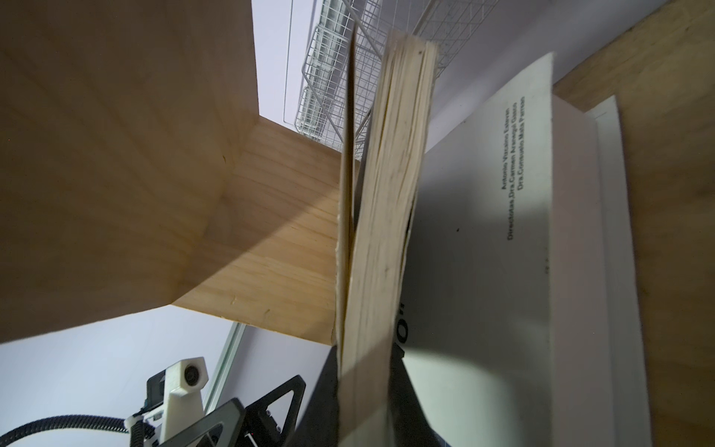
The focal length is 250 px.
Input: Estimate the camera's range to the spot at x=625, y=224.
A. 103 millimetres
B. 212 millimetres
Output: A
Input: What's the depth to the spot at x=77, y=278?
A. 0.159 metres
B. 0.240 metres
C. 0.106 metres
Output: C
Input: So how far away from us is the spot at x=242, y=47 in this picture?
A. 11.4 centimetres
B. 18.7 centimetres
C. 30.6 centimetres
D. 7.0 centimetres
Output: B
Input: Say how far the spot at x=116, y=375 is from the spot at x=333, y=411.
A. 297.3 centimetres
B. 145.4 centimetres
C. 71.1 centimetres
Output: C
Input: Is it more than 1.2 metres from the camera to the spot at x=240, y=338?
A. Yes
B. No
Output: B
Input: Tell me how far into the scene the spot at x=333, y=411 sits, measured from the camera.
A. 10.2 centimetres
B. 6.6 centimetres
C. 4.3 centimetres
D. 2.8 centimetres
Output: B
